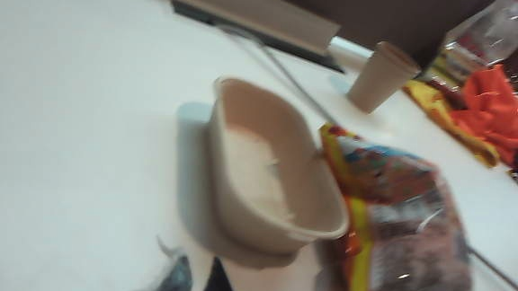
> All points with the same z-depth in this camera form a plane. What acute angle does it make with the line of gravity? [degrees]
31
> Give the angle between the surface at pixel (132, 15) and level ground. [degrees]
0
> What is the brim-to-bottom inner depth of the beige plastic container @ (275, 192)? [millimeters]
47
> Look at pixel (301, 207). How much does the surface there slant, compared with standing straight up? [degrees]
25
